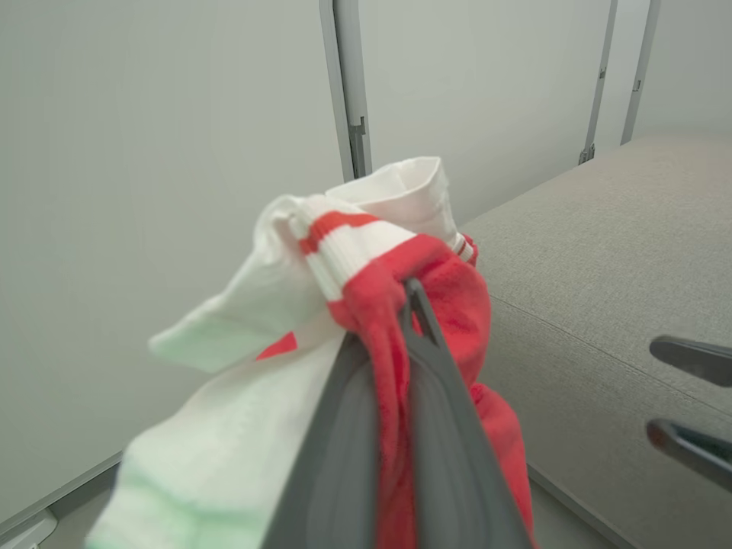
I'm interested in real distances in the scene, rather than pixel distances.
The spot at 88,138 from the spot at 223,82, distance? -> My estimate is 19 cm.
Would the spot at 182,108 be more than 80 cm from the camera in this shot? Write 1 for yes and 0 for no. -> 0
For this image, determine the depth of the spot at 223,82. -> Maybe 55 cm.
